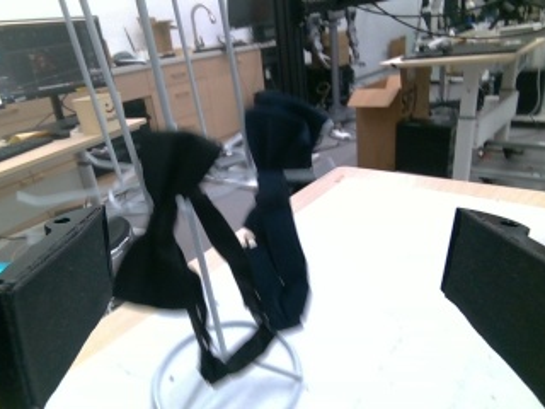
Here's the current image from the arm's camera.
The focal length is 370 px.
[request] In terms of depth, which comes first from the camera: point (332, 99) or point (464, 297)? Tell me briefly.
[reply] Point (464, 297), it seems.
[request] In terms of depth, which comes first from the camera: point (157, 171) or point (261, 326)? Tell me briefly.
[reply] Point (157, 171), it seems.
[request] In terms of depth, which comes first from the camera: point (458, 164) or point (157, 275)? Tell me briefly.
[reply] Point (157, 275), it seems.
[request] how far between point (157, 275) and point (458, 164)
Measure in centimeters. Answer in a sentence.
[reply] That's roughly 215.4 centimeters.
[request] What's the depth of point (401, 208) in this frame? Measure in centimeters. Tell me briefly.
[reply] About 60.9 centimeters from the camera.
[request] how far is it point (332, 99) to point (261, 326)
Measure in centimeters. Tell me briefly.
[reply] Just about 365.1 centimeters.
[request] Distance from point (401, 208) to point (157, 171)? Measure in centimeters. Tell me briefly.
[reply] Around 50.3 centimeters.
